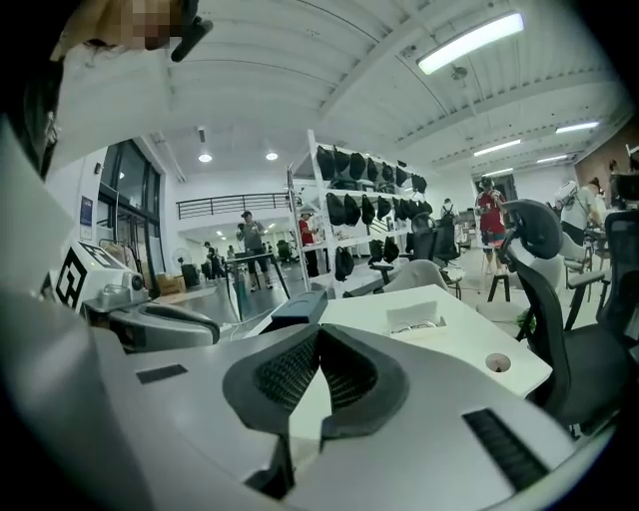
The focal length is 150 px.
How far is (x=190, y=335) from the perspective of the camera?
0.10 metres

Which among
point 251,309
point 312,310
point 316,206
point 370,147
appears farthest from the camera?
point 370,147

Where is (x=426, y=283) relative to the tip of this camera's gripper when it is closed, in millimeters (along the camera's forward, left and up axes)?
(900, -822, -195)

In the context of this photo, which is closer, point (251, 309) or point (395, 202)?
point (395, 202)

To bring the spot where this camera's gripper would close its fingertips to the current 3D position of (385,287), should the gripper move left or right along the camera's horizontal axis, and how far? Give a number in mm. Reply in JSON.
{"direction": "right", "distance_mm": 530}

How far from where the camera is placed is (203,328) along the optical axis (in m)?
0.10

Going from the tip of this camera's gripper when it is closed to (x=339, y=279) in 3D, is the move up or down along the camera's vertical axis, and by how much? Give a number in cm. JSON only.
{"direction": "down", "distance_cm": 16.8}

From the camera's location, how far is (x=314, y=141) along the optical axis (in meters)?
1.12

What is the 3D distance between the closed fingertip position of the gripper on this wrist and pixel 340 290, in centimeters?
112.0

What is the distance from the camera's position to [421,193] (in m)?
2.08

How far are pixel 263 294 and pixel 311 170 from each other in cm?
227.9

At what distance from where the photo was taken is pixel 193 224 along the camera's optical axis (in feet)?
17.36

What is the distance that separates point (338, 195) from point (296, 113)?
1.65 meters

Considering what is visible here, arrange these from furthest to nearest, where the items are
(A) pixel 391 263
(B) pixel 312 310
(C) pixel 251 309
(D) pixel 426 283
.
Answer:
1. (C) pixel 251 309
2. (A) pixel 391 263
3. (D) pixel 426 283
4. (B) pixel 312 310

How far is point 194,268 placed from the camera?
4.91 meters

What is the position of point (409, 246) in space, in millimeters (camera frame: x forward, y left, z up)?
(1670, -1079, 68)

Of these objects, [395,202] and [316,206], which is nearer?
[316,206]

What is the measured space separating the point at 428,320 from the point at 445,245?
3.12 metres

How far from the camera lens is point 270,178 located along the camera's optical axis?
22.023 feet

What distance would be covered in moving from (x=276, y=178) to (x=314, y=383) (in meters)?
7.96

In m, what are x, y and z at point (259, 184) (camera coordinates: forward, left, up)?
(6.510, 2.917, 3.205)

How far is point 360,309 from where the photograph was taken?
1.935 ft

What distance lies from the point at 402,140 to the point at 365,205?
9.011ft

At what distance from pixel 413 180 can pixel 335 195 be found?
1596 millimetres

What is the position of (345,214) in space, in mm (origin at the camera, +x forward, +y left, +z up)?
(1155, -199, 296)

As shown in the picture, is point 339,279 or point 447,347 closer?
point 447,347

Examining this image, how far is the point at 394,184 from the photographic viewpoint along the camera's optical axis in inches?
74.96
